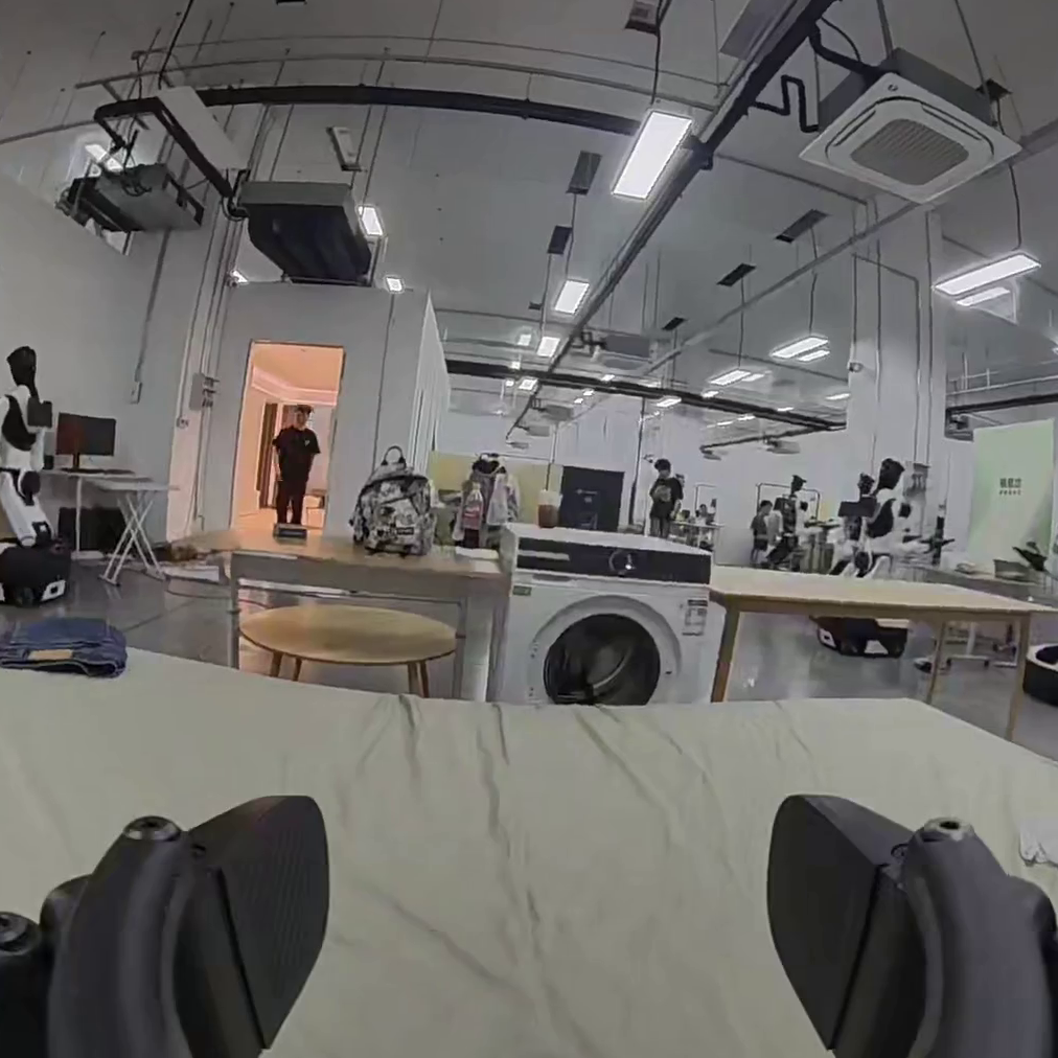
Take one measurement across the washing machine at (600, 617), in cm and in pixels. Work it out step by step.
True size ~ 59.2 cm
Endpoints: (506, 612), (707, 623)
Size in pixels = sqrt((707 - 506)**2 + (623 - 612)**2) = 201 px
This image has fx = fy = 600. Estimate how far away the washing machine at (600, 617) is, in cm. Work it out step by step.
Depth = focal length * true size / size in pixels = 600 * 59.2 / 201 = 176.7 cm
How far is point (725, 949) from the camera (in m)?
0.45
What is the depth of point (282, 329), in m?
6.13
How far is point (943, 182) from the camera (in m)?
2.82
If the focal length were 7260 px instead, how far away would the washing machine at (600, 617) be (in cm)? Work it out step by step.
Depth = focal length * true size / size in pixels = 7260 * 59.2 / 201 = 2138.3 cm
